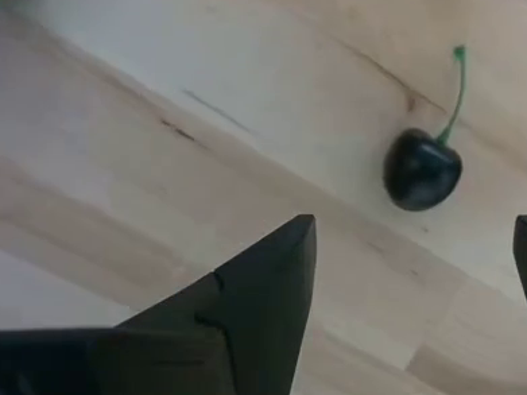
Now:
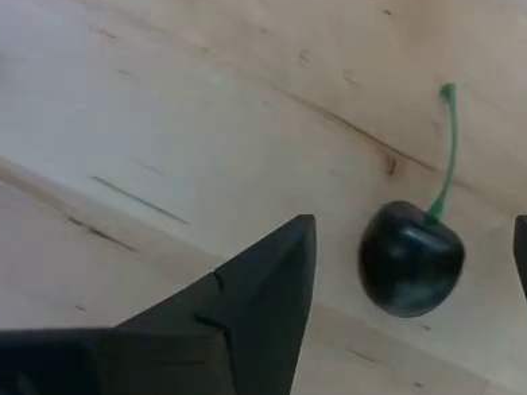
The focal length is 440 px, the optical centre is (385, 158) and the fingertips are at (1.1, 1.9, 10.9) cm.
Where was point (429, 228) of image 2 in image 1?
[439, 146]
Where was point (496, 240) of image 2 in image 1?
[484, 168]
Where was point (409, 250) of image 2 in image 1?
[421, 161]
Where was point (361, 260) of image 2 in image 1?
[385, 168]
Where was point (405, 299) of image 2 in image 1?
[415, 197]
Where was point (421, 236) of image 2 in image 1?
[433, 150]
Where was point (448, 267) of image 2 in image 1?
[449, 175]
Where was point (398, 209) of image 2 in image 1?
[416, 133]
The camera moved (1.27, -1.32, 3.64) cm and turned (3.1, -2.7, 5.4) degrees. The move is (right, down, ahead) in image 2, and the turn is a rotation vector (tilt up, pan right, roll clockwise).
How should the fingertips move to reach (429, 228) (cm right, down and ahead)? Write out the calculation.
Match in image 1: (439, 146)
Lens distortion: small
Without the rotation = (439, 146) rotated by (-3.1, 2.7, -5.4) degrees = (460, 164)
Parallax in y = 164 - 228 = -64 px
Pixels from centre = 164 - 158 = 6 px
Depth = (focal length * move down - pixels from centre * move ahead) / parallax = (440 * (-1.32) - 6 * 3.64) / (-64) = (-580.8 - 21.84) / (-64) = -602.64 / (-64) = 9.4 cm
Right of the camera = (x - centre x) * depth / focal length = (429 - 385) * 9.4 / 440 = 0.9 cm
Down from the camera = (y - centre y) * depth / focal length = (228 - 158) * 9.4 / 440 = 1.5 cm
From the fingertips = (right, down, depth) - fingertips = (0.9, 1.5, 9.4) - (1.1, 1.9, 10.9) = (-0.2, -0.4, -1.5) cm
Between the fingers? yes
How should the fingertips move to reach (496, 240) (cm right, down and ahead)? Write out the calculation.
Match in image 1: (484, 168)
Lens distortion: small
Without the rotation = (484, 168) rotated by (-3.1, 2.7, -5.4) degrees = (508, 182)
Parallax in y = 182 - 240 = -58 px
Pixels from centre = 182 - 158 = 24 px
Depth = (focal length * move down - pixels from centre * move ahead) / parallax = (440 * (-1.32) - 24 * 3.64) / (-58) = (-580.8 - 87.36) / (-58) = -668.16 / (-58) = 11.5 cm
Right of the camera = (x - centre x) * depth / focal length = (496 - 385) * 11.5 / 440 = 2.9 cm
Down from the camera = (y - centre y) * depth / focal length = (240 - 158) * 11.5 / 440 = 2.1 cm
From the fingertips = (right, down, depth) - fingertips = (2.9, 2.1, 11.5) - (1.1, 1.9, 10.9) = (1.8, 0.2, 0.6) cm
Between the fingers? yes
